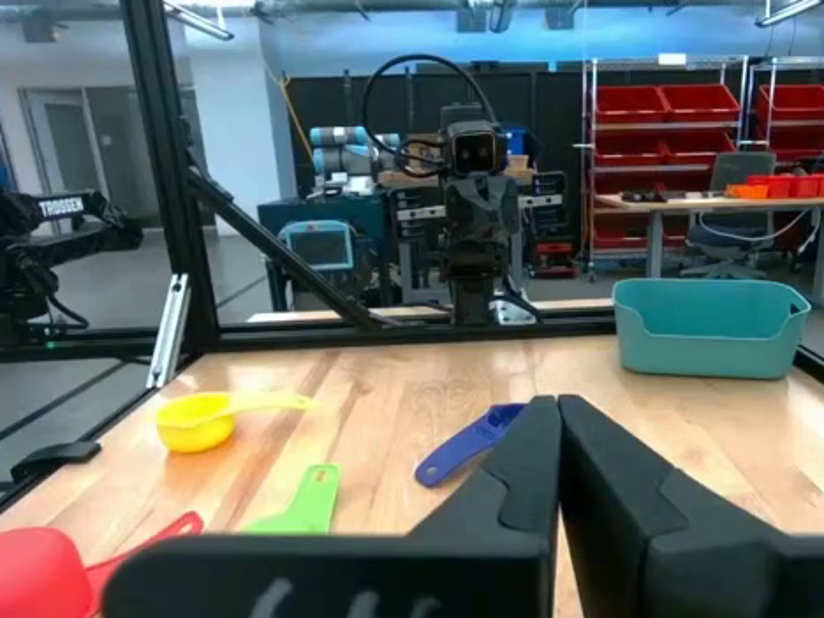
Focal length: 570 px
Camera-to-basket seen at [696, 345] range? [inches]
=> About 23.3 inches.
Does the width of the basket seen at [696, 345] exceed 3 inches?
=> Yes.
